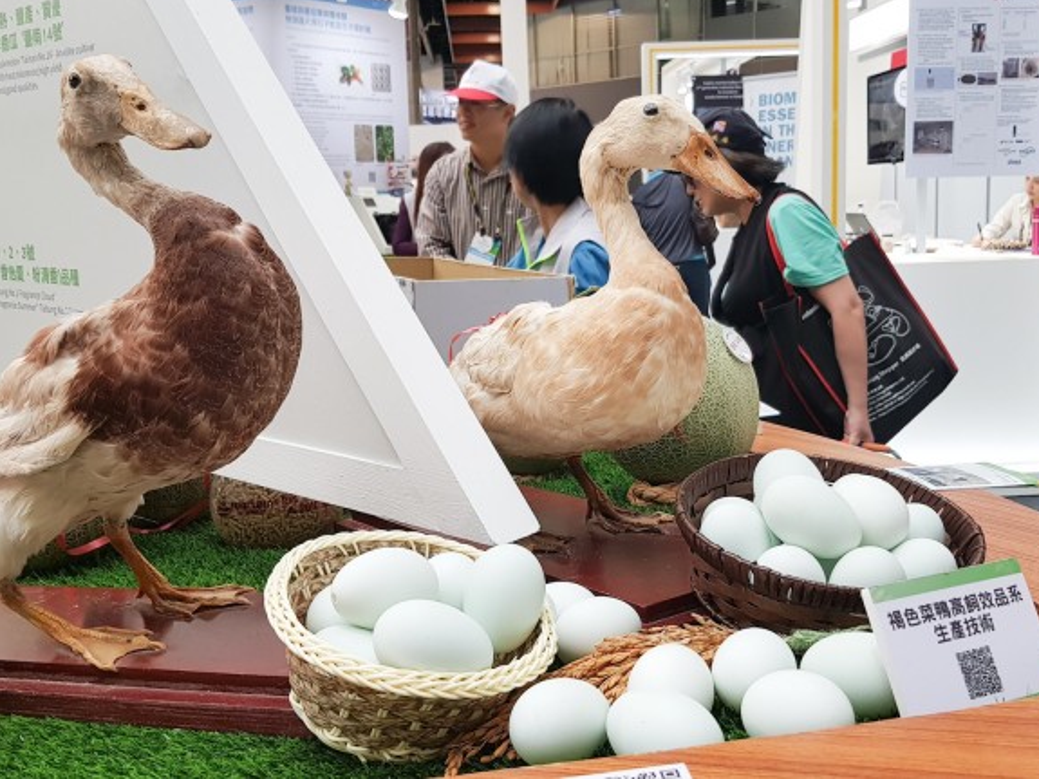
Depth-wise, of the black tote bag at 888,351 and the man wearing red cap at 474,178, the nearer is the black tote bag.
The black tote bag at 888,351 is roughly 0.40 metres across.
